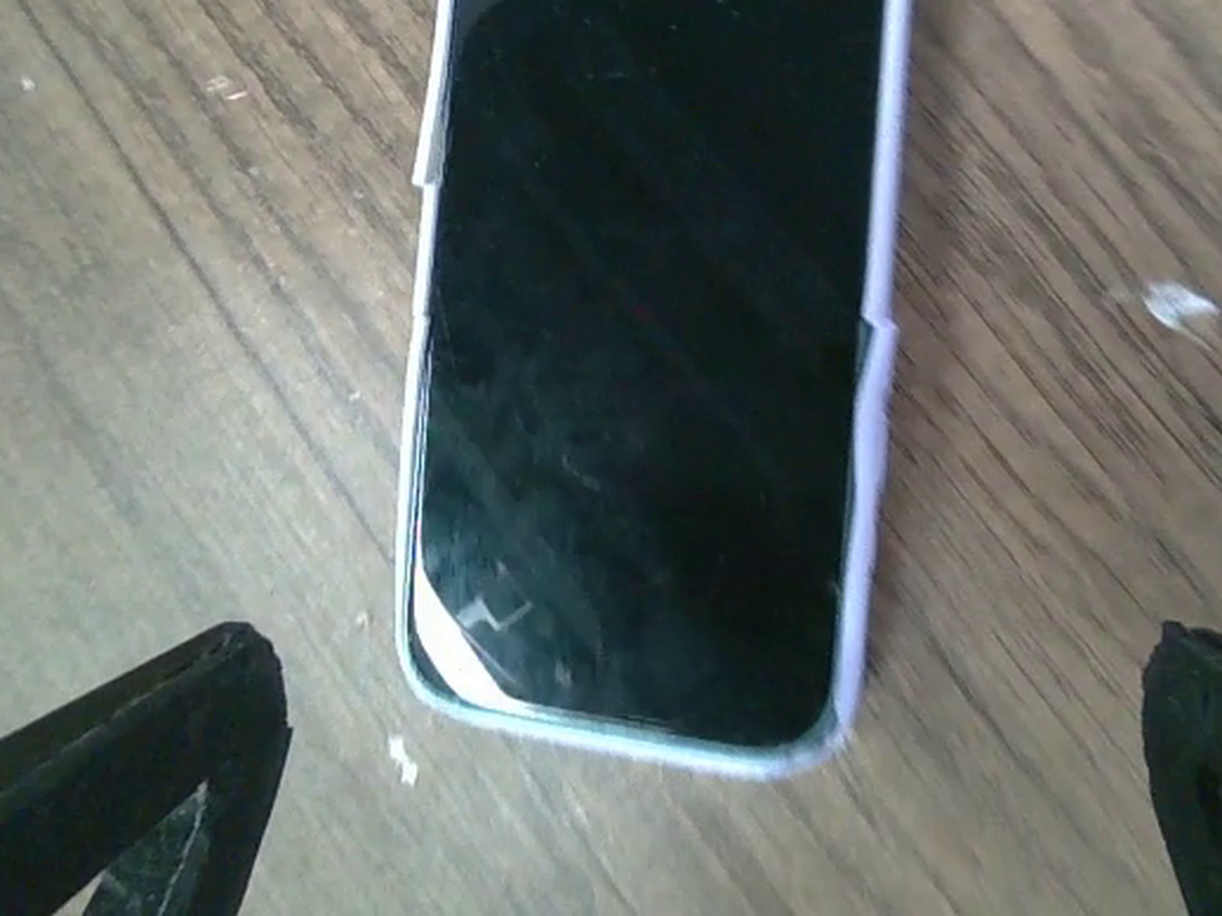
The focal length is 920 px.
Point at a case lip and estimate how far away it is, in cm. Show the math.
Position in the image: (822, 740)
Edge pixels: (415, 262), (891, 285)
Size in pixels = √((891 - 415)² + (285 - 262)²) = 477 px
Actual size ≈ 7.8 cm
Distance from the camera = focal length × actual size / size in pixels = 920 × 7.8 / 477 = 15.0 cm
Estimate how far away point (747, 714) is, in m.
0.14
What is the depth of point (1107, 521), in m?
0.14
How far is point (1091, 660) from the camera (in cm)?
13.9
